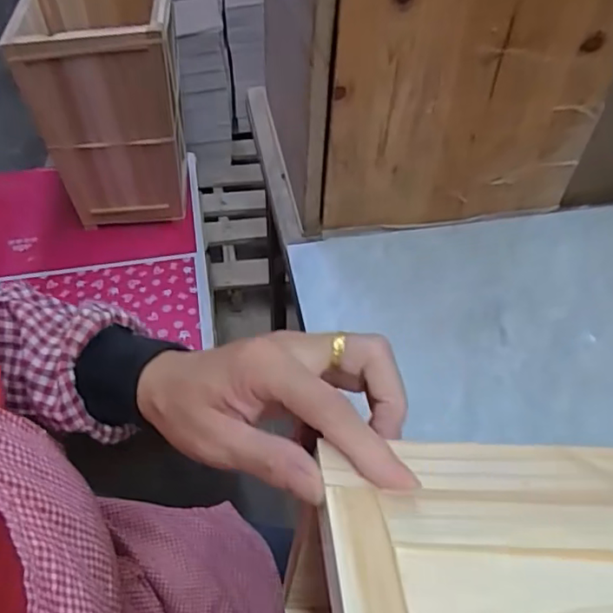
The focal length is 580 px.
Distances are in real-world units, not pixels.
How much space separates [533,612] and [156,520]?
0.412 metres

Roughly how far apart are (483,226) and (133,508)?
20.16 inches

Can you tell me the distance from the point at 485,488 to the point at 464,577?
41 millimetres

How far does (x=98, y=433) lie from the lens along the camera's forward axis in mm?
333

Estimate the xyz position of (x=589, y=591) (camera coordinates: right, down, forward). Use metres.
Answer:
(0.113, 0.116, 0.245)

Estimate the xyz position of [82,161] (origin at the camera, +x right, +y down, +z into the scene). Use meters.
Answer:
(-0.399, -0.257, 0.992)

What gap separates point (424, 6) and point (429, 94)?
87 mm

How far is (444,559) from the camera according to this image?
9.57 inches

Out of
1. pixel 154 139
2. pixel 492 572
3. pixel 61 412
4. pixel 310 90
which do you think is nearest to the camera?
pixel 492 572

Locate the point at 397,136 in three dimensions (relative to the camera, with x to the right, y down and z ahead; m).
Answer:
(0.091, -0.177, 0.635)

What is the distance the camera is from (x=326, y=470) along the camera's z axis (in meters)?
0.252

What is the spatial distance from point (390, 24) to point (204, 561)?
0.534m

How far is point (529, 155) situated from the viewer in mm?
685

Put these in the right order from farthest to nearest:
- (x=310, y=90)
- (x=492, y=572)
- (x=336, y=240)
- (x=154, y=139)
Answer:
(x=154, y=139) > (x=336, y=240) > (x=310, y=90) > (x=492, y=572)

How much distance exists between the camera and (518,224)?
2.402 ft

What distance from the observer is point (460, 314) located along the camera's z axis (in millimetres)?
632

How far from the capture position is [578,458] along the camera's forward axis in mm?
276

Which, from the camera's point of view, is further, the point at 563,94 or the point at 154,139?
the point at 154,139

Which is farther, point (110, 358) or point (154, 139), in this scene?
point (154, 139)

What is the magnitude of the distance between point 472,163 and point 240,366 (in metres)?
0.499

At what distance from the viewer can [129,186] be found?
1.058 m

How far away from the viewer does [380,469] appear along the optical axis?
9.83 inches

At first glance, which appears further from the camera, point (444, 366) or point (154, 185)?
point (154, 185)
